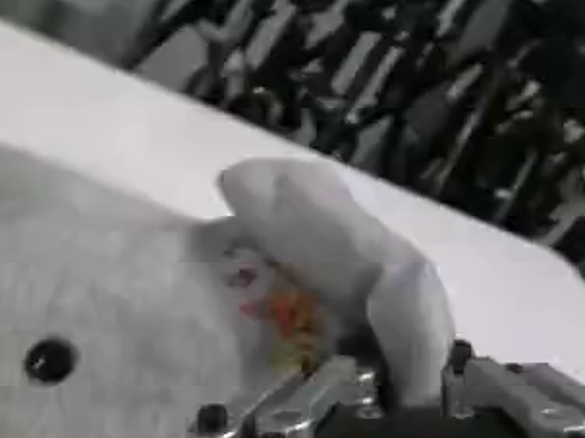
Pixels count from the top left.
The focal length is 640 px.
<question>Give the depth of the shirt at (35, 332) relative to the camera.
Options: 130 millimetres | 844 millimetres | 242 millimetres | 452 millimetres</question>
<answer>242 millimetres</answer>
<question>Distance of pixel (101, 78) from the lens?
Options: 697 millimetres | 1069 millimetres | 454 millimetres</question>
<answer>454 millimetres</answer>
<question>What depth does the camera see pixel (207, 246) at?
Options: 172 millimetres | 320 millimetres | 595 millimetres | 92 millimetres</question>
<answer>320 millimetres</answer>
<question>depth from camera for pixel (72, 383)
Options: 52 millimetres | 111 millimetres | 235 millimetres</question>
<answer>235 millimetres</answer>
<question>How far is pixel (224, 300) from where the picture was taken?
Options: 468 millimetres | 189 millimetres | 298 millimetres | 121 millimetres</question>
<answer>298 millimetres</answer>
